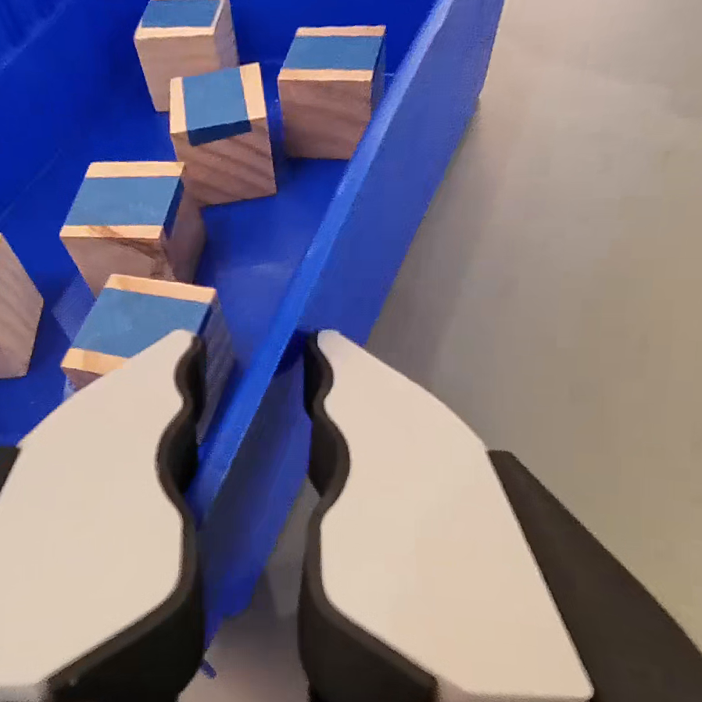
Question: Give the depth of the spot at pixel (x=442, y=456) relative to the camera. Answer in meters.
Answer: Roughly 0.096 meters.

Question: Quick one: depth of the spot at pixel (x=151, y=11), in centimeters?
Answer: Roughly 29.8 centimeters.

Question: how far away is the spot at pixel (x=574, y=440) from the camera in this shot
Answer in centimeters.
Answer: Roughly 21.3 centimeters.

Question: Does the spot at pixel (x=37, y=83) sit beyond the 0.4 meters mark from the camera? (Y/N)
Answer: N.

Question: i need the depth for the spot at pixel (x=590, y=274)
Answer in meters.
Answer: Roughly 0.253 meters.

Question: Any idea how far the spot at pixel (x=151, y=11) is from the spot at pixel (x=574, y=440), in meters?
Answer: Roughly 0.266 meters.

